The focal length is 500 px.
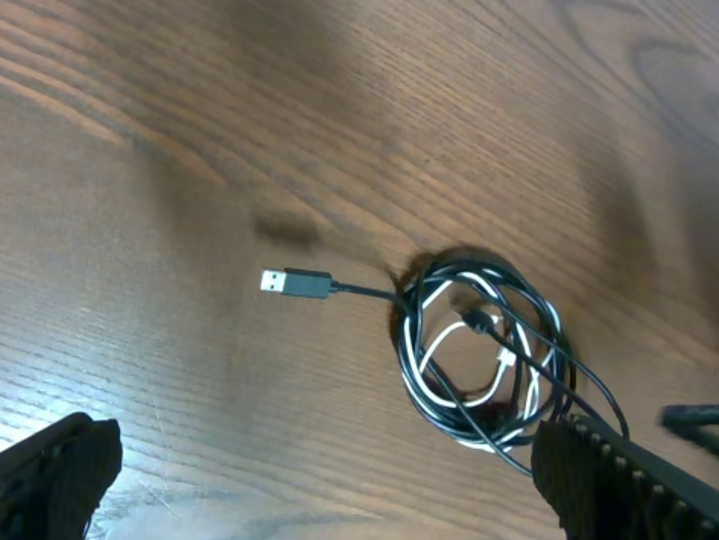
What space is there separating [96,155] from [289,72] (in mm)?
132

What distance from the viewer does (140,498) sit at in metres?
0.28

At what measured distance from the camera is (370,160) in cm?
34.4

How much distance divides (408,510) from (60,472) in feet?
1.04

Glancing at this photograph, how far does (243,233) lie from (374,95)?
0.14 m

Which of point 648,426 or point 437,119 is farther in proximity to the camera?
point 648,426

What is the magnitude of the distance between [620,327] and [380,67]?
0.977ft

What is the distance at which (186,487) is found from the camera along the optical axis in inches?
11.47

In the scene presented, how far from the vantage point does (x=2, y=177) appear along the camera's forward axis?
0.26 m

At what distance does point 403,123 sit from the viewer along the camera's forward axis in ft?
1.17

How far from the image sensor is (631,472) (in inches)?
2.96

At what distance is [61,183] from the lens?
26.7 cm

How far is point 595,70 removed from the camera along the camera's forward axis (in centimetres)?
43.0

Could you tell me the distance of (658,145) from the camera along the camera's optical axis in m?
0.46

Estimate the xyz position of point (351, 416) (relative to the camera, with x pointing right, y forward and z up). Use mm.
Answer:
(-6, 336, -99)

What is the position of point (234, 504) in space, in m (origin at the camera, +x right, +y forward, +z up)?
(-0.078, 0.303, -0.146)

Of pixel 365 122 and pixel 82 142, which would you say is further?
pixel 365 122

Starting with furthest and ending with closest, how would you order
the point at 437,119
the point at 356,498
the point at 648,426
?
the point at 648,426
the point at 437,119
the point at 356,498

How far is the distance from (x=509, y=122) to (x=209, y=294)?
264 millimetres

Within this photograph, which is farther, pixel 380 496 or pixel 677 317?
pixel 677 317

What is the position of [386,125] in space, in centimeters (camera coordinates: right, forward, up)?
(1.9, 34.9, 10.2)

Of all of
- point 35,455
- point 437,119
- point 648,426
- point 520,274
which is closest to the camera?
point 35,455

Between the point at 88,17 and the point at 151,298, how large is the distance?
0.548ft
